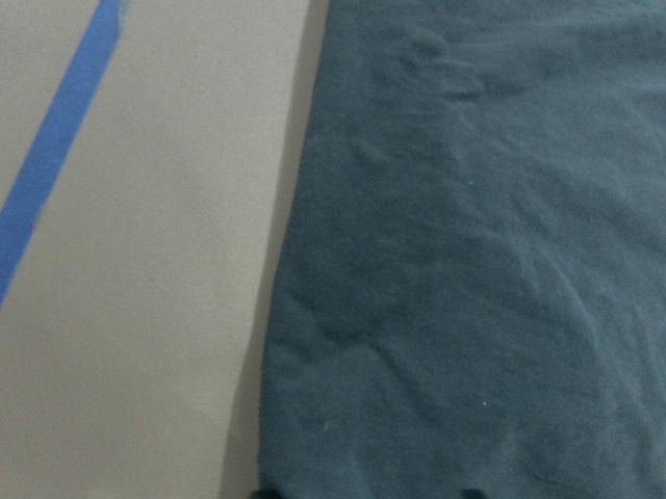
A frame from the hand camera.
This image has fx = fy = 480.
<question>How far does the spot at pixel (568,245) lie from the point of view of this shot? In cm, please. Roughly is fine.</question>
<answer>21</answer>
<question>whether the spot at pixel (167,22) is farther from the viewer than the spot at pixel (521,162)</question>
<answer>No</answer>
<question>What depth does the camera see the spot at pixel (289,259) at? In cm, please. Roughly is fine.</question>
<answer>17</answer>
